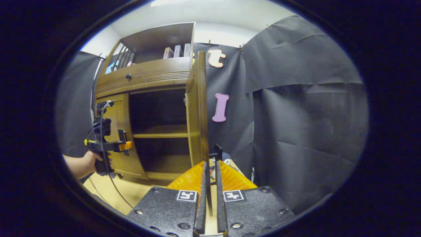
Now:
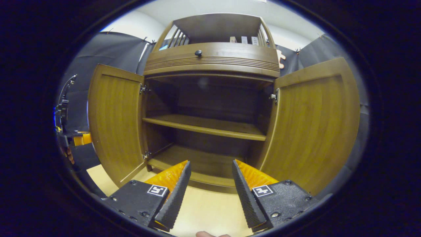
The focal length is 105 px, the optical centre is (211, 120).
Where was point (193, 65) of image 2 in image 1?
[126, 87]
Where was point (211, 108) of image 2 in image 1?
[153, 116]
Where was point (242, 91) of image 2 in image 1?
[176, 96]
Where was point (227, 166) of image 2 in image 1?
[177, 163]
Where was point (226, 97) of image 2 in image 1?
[163, 104]
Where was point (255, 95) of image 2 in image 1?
hidden
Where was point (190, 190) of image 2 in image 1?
hidden
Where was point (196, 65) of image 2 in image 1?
[128, 86]
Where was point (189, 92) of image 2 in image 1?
[133, 105]
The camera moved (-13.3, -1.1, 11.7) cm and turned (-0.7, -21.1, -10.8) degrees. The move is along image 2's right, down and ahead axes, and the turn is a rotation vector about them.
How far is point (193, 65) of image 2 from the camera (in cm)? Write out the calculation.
Same point in image 1: (126, 87)
Lens distortion: too large to triangulate
Depth: about 31.6 cm
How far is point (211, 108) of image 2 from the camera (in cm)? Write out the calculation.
Same point in image 1: (153, 116)
Lens distortion: too large to triangulate
Depth: about 64.2 cm
